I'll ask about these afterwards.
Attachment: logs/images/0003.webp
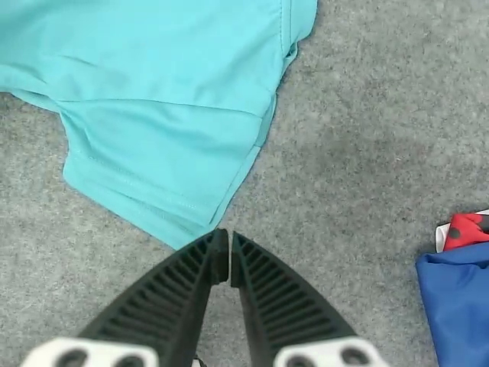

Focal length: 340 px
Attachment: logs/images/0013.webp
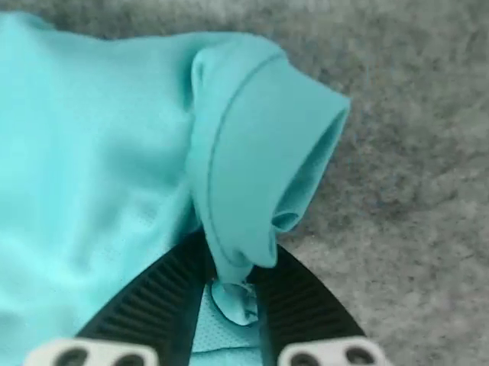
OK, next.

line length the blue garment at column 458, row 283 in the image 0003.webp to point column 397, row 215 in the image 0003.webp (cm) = 7
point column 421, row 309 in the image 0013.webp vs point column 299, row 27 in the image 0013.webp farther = point column 421, row 309 in the image 0013.webp
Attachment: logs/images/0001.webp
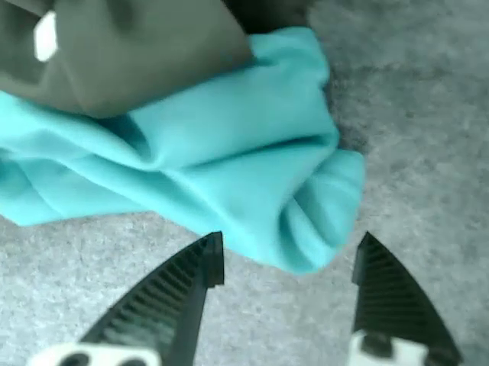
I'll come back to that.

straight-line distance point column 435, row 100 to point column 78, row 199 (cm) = 19
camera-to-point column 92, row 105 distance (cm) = 13
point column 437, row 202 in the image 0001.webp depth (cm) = 18
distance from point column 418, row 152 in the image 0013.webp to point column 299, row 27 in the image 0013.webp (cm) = 5
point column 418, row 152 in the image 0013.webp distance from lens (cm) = 10
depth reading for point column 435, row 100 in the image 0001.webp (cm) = 17
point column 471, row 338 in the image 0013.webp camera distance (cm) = 13
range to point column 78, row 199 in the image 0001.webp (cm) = 18
